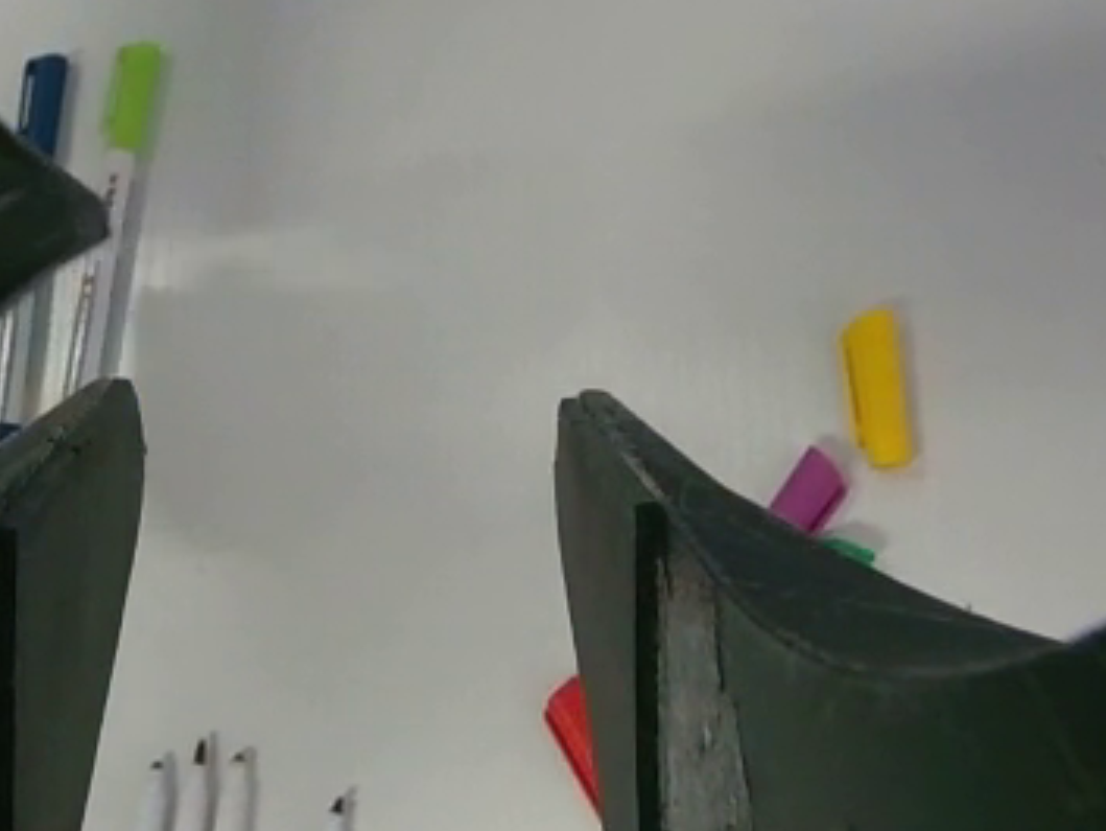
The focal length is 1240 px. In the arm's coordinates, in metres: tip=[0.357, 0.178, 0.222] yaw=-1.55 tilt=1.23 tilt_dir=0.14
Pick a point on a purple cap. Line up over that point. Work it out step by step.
Purple cap: pixel (816, 484)
Spot straight below the gripper: (629, 563)
Error right in the image: about 0.050 m
Error up in the image: about 0.018 m
Image right, in the arm's axes = (cos(yaw), sin(yaw)) = (cos(-1.55), sin(-1.55)) = (0.021, -1.000)
Image up, in the arm's axes = (-sin(yaw), cos(yaw)) = (1.000, 0.021)
Move = error right * image right + error up * image up = 0.050 * (0.021, -1.000) + 0.018 * (1.000, 0.021) = (0.019, -0.050) m
Target = tip + move = (0.357, 0.178) + (0.019, -0.050) = (0.376, 0.128) m
Length of the move = sqrt(0.019^2 + (-0.050)^2) = 0.053 m
Lined up to begin with (within 0.02 m)? 0.053 >= 0.02, so no
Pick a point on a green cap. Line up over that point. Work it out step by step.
Green cap: pixel (139, 61)
Spot straight below the gripper: (629, 563)
Error right in the image: about -0.157 m
Error up in the image: about 0.173 m
Image right, in the arm's axes = (cos(yaw), sin(yaw)) = (cos(-1.55), sin(-1.55)) = (0.021, -1.000)
Image up, in the arm's axes = (-sin(yaw), cos(yaw)) = (1.000, 0.021)
Move = error right * image right + error up * image up = -0.157 * (0.021, -1.000) + 0.173 * (1.000, 0.021) = (0.170, 0.161) m
Target = tip + move = (0.357, 0.178) + (0.170, 0.161) = (0.527, 0.339) m
Length of the move = sqrt(0.170^2 + 0.161^2) = 0.234 m
Lined up to begin with (within 0.02 m)? 0.234 >= 0.02, so no
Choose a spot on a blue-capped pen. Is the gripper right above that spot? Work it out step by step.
Blue-capped pen: pixel (42, 98)
Spot straight below the gripper: (629, 563)
Error right in the image: about -0.195 m
Error up in the image: about 0.163 m
Image right, in the arm's axes = (cos(yaw), sin(yaw)) = (cos(-1.55), sin(-1.55)) = (0.021, -1.000)
Image up, in the arm's axes = (-sin(yaw), cos(yaw)) = (1.000, 0.021)
Move = error right * image right + error up * image up = -0.195 * (0.021, -1.000) + 0.163 * (1.000, 0.021) = (0.159, 0.198) m
Target = tip + move = (0.357, 0.178) + (0.159, 0.198) = (0.516, 0.376) m
Length of the move = sqrt(0.159^2 + 0.198^2) = 0.254 m
Lined up (within 0.02 m)? 0.254 >= 0.02, so no
